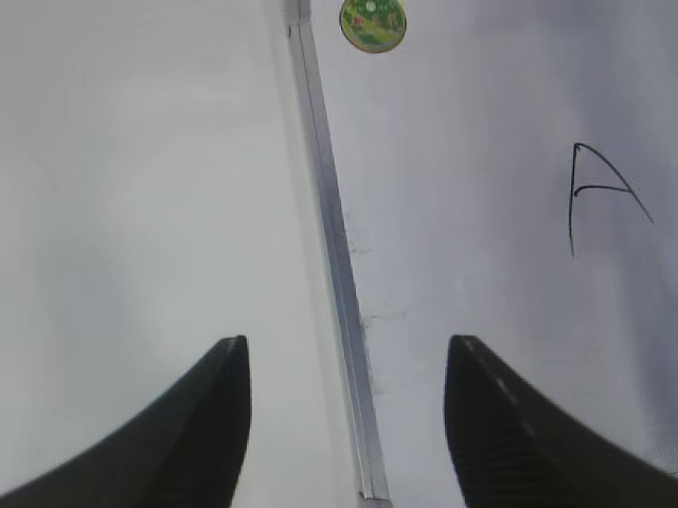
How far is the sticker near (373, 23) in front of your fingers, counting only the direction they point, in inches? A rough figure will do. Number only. 15
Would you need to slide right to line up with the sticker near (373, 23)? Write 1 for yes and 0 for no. 1
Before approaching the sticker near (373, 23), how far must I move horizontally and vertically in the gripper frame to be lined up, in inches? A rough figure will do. 1 right, 3 up
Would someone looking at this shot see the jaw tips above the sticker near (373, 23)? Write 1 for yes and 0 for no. 0
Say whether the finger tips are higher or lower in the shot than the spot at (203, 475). higher
